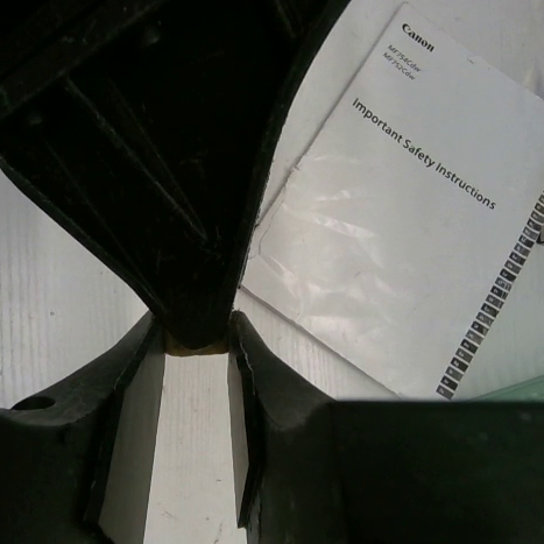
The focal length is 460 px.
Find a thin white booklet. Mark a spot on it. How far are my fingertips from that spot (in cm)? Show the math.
Where the fingertips would meet: at (197, 322), depth ≈ 14.9 cm
Thin white booklet: at (394, 241), depth ≈ 32.7 cm
Ahead = object depth - fingertip depth = 32.7 - 14.9 = 17.8 cm
Right of the fingertips ≈ 13.4 cm
Down from the fingertips ≈ -3.8 cm
Straight-line distance = sqrt(ahead^2 + right^2 + down^2) = sqrt(17.8^2 + 13.4^2 + (-3.8)^2) = 22.6 cm
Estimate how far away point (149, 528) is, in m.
0.281
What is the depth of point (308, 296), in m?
0.313
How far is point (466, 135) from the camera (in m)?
0.346
